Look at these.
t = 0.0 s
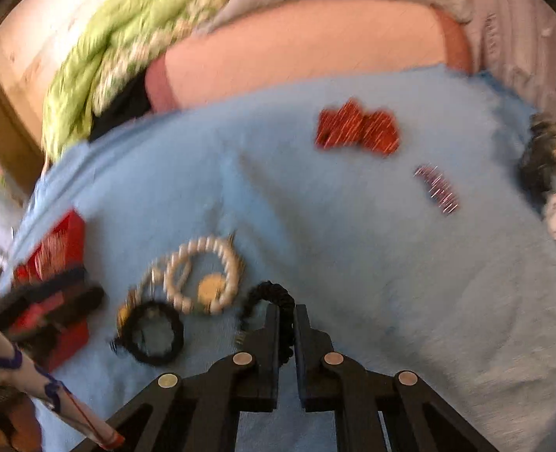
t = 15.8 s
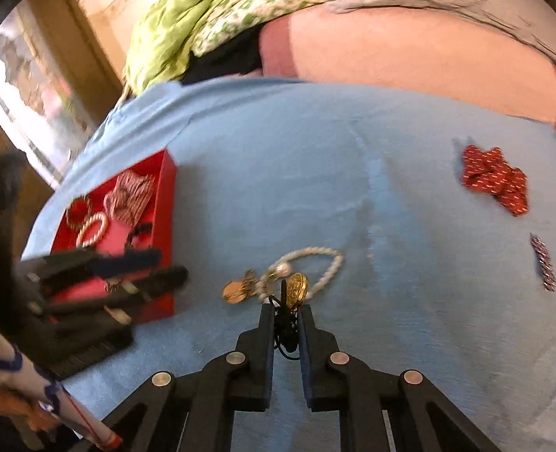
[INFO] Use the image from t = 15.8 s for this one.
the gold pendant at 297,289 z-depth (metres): 0.12
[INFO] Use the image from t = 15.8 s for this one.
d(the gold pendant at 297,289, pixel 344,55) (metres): 0.49
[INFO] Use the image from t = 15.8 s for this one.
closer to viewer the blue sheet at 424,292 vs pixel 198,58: blue sheet at 424,292
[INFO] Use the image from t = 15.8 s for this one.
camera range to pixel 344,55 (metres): 0.39
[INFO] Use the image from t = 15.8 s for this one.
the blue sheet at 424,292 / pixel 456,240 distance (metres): 0.06
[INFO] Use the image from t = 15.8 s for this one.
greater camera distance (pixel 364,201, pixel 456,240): pixel 364,201
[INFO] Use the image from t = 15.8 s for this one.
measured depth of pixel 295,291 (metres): 0.12
